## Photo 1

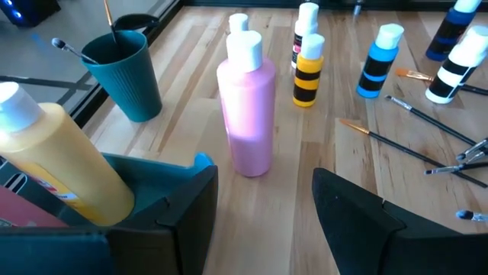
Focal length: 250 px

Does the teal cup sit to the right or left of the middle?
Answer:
Left.
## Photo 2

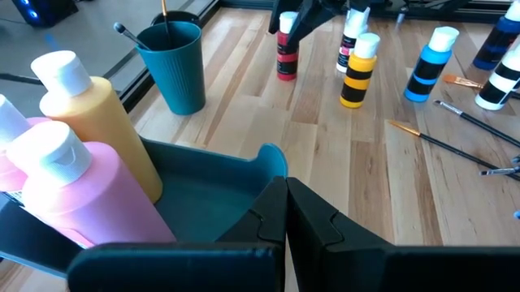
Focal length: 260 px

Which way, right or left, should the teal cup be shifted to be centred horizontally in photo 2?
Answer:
Right.
